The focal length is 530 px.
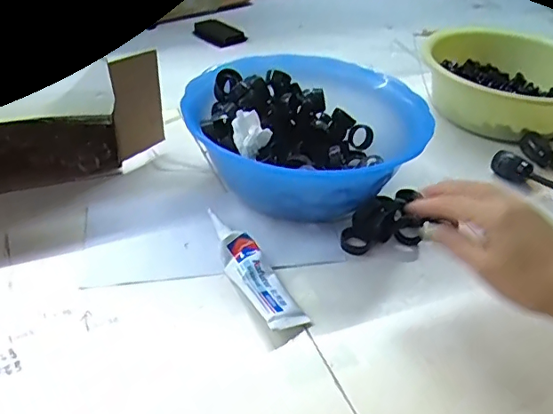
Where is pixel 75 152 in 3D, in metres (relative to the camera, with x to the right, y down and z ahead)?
(-0.223, -0.061, 0.589)

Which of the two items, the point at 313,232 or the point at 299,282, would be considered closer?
the point at 299,282

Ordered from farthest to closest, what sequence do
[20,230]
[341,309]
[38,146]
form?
[38,146] > [20,230] > [341,309]

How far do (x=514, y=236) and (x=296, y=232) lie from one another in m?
0.211

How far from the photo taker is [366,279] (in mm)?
482

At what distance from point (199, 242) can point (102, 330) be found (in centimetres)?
11.8

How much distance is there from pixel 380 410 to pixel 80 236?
312 millimetres

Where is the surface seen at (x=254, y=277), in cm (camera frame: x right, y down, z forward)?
(-1.9, 6.0, 45.5)

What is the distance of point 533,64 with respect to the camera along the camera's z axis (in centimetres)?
80.7

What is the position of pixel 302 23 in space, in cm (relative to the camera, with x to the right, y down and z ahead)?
(5.1, -35.6, 103.3)

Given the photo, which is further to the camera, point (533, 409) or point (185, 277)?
point (185, 277)

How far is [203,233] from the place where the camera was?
49.8 centimetres

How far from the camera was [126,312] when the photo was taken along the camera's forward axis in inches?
17.04

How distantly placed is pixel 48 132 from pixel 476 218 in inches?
18.84

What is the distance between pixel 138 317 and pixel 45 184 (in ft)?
0.710

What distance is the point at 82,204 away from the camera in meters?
0.536

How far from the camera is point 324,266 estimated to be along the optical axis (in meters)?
0.488

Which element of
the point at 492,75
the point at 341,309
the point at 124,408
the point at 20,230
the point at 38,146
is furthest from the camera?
the point at 492,75

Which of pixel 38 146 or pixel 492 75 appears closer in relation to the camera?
pixel 38 146

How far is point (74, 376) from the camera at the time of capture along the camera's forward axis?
1.268 ft

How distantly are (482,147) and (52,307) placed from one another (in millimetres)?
534

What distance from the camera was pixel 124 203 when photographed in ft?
1.765

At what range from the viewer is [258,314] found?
423 mm
